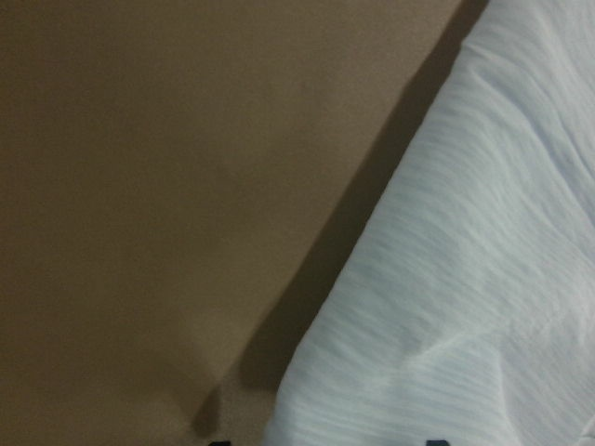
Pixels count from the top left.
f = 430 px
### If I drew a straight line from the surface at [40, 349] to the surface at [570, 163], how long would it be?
216 millimeters

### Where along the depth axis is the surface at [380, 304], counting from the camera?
164 millimeters

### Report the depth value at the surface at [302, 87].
145 millimeters

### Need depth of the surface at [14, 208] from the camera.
122 millimeters

